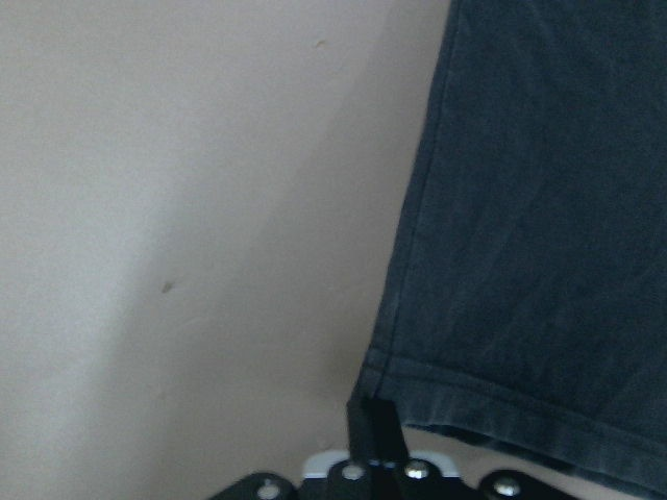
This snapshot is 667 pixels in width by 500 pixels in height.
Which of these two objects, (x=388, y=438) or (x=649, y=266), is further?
(x=649, y=266)

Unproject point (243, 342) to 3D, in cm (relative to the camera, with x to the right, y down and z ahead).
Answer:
(-3.0, 3.0, 16.0)

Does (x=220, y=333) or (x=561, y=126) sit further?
(x=561, y=126)

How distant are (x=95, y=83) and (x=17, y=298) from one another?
79 millimetres

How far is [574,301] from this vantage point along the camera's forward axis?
0.18 m

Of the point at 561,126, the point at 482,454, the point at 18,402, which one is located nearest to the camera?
the point at 18,402

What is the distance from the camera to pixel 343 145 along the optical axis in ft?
0.59

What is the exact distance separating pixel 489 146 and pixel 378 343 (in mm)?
85

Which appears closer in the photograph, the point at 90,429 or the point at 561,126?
the point at 90,429

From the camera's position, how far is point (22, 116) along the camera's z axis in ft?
0.54

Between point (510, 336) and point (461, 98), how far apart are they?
0.297ft

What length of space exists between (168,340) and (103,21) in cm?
12.0

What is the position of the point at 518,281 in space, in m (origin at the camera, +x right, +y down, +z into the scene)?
(0.067, 0.011, 0.177)

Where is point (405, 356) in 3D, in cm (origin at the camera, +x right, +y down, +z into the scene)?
(2.4, 3.5, 16.4)

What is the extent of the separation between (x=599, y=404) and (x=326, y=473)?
0.12 meters

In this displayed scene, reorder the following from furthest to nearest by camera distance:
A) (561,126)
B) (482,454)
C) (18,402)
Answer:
(561,126)
(482,454)
(18,402)

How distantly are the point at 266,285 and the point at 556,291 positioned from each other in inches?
4.20

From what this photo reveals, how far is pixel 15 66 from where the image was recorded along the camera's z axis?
167mm

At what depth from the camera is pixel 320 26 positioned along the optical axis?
0.630 ft

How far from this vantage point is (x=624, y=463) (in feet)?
0.58

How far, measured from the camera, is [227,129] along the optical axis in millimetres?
178

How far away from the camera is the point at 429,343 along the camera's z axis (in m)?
0.17

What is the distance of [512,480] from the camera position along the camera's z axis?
4.17 inches
